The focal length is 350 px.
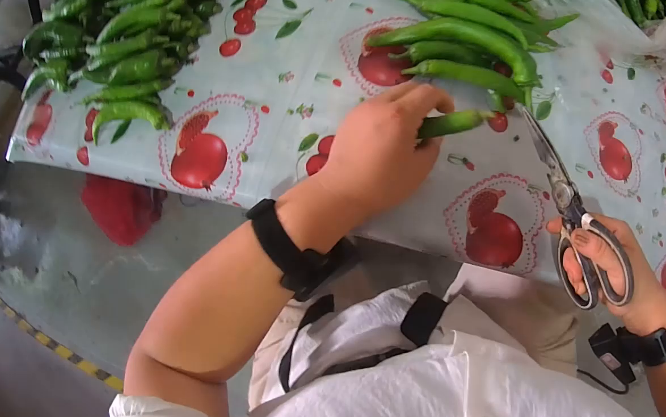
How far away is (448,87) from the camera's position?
1.082 feet

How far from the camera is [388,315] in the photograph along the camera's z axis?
1.179 feet

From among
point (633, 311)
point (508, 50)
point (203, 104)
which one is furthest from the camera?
point (203, 104)

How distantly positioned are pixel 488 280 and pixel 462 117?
0.845ft

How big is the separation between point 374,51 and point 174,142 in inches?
8.86

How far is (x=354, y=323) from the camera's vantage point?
0.37 meters

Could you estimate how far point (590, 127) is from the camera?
32.5cm

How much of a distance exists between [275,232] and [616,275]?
275mm

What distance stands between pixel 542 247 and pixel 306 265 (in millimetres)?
231

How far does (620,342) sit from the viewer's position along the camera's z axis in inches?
9.01

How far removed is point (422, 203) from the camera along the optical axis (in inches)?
12.38

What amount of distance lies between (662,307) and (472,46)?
32.3 cm

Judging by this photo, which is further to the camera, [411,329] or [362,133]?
[411,329]

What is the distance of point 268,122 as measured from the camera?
12.89 inches

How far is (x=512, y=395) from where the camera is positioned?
0.16m

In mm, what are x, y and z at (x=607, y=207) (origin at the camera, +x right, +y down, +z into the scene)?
(308, -10, 307)

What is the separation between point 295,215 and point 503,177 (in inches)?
8.21

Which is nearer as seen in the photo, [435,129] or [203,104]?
[435,129]

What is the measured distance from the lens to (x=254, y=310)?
24.9cm

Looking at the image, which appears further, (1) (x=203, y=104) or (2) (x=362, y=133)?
(1) (x=203, y=104)

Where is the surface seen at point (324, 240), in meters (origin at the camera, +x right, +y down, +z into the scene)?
(-0.006, 0.023, 0.255)

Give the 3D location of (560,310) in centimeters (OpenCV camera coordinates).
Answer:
(28.1, 12.6, 35.4)

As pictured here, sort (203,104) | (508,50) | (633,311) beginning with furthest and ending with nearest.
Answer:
(203,104) → (508,50) → (633,311)
